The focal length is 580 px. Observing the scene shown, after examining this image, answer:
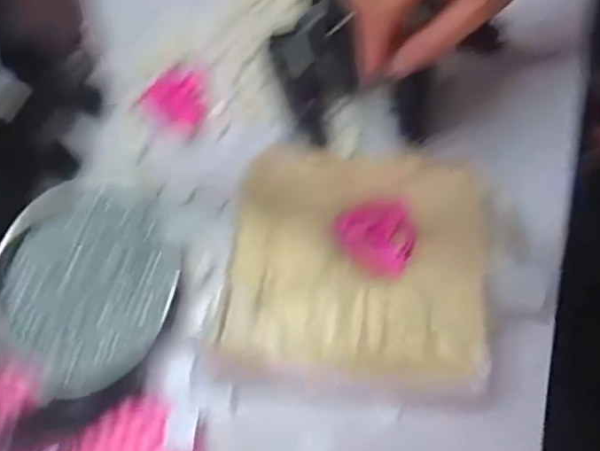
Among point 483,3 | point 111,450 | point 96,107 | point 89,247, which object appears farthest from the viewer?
point 96,107

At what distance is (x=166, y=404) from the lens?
38.1 cm

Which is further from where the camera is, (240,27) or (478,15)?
(240,27)

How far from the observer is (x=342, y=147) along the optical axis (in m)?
0.447

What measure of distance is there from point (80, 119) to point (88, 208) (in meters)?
0.080

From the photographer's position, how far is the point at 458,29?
0.335m

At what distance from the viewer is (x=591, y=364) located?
438mm

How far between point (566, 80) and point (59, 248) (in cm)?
41.1

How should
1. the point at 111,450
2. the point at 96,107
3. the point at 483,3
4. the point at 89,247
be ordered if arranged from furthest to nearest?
the point at 96,107 > the point at 89,247 > the point at 111,450 > the point at 483,3

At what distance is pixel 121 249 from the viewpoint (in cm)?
43.0

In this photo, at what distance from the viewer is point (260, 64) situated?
0.470m

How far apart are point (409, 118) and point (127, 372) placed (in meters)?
0.274

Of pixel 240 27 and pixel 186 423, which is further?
pixel 240 27

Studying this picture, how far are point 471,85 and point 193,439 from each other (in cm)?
33.4

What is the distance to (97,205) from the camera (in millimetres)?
439

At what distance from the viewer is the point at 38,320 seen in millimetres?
410

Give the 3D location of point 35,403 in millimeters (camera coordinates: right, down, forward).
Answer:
(-174, 117, 379)

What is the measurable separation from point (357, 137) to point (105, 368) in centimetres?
24.8

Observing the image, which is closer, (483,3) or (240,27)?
(483,3)

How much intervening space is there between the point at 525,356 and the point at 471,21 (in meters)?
0.221

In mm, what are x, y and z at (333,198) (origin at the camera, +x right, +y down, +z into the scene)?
(24, -20, 416)

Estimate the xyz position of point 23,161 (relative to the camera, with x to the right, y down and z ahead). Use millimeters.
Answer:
(-220, -51, 459)

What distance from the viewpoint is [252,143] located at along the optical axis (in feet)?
1.530
